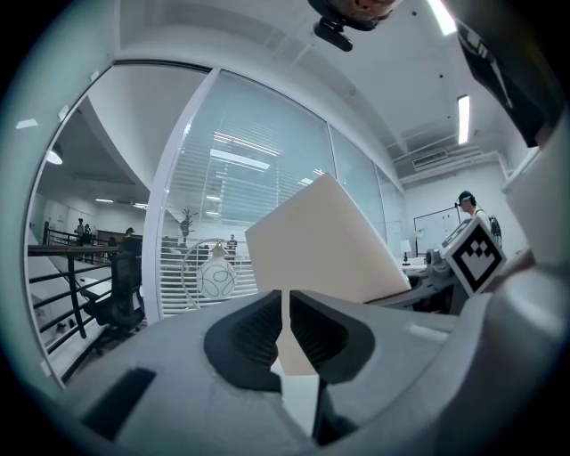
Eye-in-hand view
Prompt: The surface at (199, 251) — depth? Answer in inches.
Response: 19.4

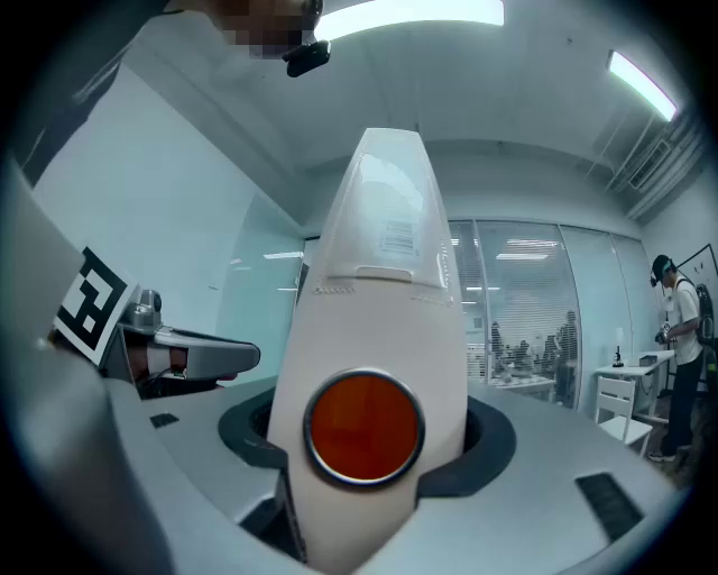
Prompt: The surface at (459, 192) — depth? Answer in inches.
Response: 64.2

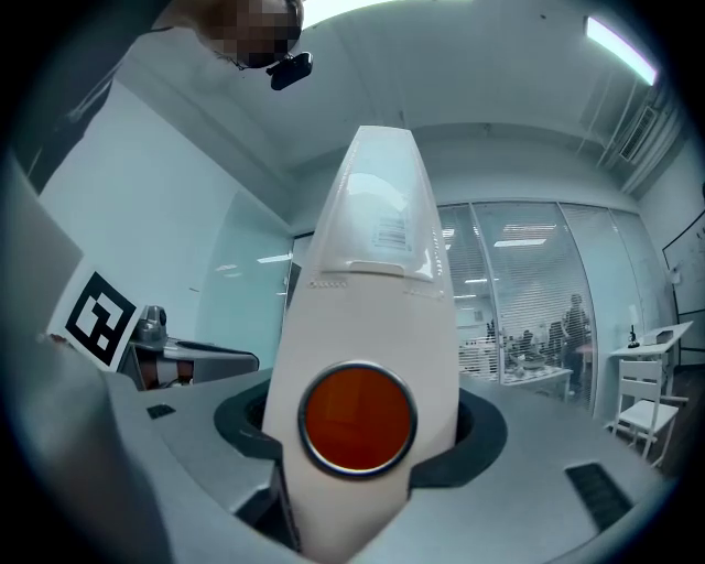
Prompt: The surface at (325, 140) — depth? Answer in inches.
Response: 67.3

